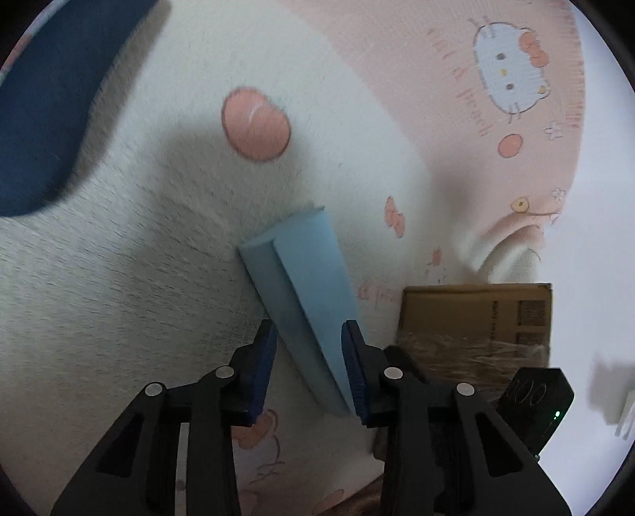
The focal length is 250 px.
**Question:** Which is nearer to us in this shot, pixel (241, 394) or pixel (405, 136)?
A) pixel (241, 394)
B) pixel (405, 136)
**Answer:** A) pixel (241, 394)

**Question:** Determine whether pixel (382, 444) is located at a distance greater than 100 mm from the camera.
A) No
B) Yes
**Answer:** B) Yes

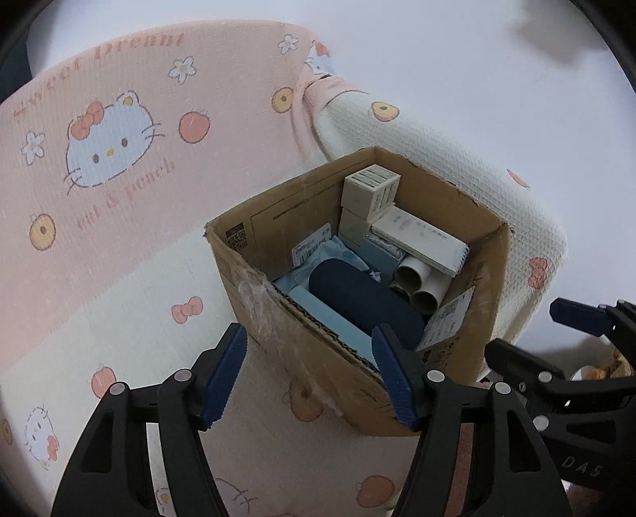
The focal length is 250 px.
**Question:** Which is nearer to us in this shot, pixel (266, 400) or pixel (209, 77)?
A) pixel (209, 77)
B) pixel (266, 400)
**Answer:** B) pixel (266, 400)

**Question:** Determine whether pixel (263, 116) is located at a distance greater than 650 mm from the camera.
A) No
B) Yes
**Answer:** A) No

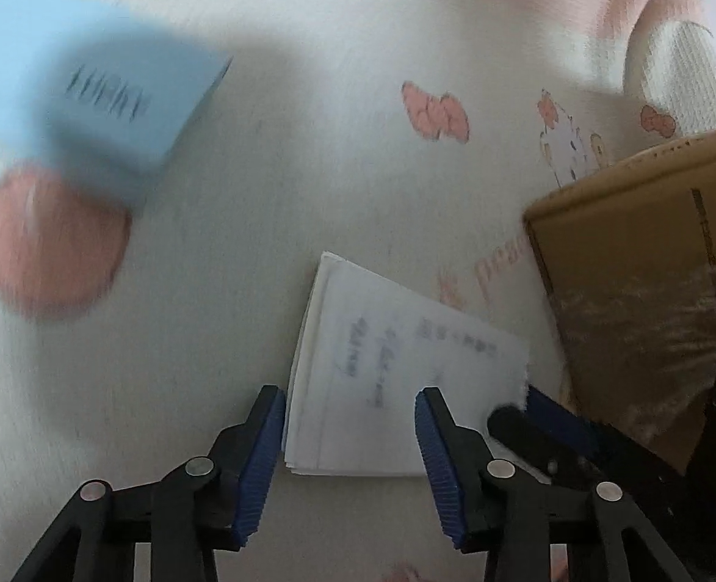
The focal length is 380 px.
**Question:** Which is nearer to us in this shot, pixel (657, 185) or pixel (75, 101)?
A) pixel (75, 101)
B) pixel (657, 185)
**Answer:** A) pixel (75, 101)

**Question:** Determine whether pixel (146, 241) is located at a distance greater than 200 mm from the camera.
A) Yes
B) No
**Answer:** B) No

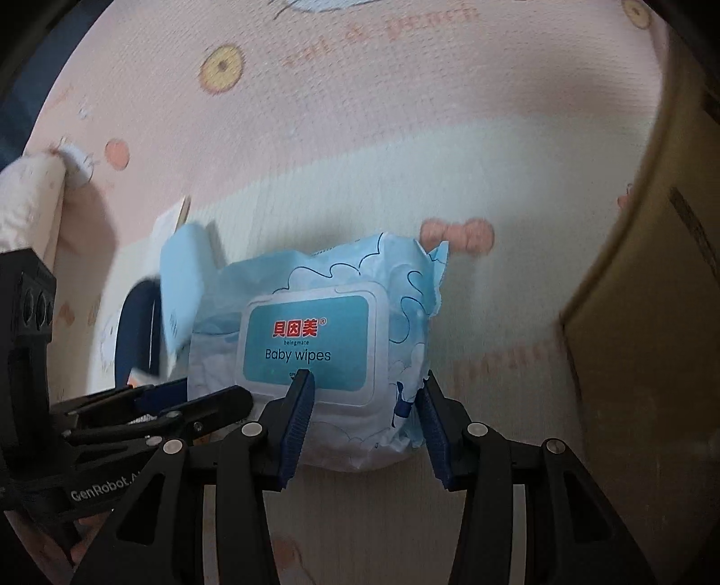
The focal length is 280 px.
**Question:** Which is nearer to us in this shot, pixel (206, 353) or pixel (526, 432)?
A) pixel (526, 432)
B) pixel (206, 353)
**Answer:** A) pixel (526, 432)

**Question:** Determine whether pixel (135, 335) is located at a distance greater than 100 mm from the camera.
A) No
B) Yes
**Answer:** B) Yes

